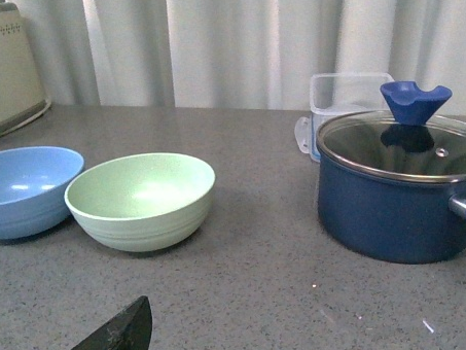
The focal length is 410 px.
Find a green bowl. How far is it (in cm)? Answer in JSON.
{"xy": [140, 203], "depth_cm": 44.3}
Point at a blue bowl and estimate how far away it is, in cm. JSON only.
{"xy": [5, 193], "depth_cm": 45.5}
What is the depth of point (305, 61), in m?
0.735
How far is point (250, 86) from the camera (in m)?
0.791
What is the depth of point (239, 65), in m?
0.774
